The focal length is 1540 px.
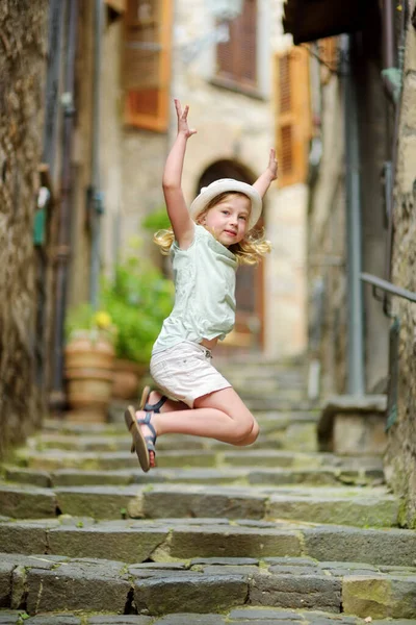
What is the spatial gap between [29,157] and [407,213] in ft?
9.41

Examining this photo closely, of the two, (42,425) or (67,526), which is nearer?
(67,526)

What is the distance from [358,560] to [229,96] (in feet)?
69.9

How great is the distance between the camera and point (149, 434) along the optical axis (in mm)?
5282

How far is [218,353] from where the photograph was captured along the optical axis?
81.1 feet

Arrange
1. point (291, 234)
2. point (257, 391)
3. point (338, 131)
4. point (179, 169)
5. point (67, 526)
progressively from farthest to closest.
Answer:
point (291, 234), point (257, 391), point (338, 131), point (67, 526), point (179, 169)

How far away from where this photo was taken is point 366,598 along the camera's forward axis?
5530mm

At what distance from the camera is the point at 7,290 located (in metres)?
8.62

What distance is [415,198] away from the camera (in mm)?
7053

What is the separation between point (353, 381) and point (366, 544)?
4855 mm

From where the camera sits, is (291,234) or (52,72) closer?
(52,72)

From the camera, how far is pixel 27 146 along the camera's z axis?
9138mm

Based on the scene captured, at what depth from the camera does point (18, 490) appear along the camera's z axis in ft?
24.1

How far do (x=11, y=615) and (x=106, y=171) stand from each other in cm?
1646

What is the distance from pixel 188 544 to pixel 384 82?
10.4 ft

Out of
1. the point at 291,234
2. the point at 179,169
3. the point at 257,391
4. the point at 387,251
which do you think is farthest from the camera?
the point at 291,234

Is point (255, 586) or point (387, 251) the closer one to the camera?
point (255, 586)

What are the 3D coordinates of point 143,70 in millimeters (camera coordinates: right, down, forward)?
(-994, -3699, 23581)

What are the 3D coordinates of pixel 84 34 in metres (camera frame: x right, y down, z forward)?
(-1.32, -2.98, 16.55)

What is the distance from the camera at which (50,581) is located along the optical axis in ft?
18.0

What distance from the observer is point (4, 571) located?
5.52 metres

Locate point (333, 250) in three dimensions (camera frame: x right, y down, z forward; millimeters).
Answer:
(1187, -586, 14595)

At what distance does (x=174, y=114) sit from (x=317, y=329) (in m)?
8.61
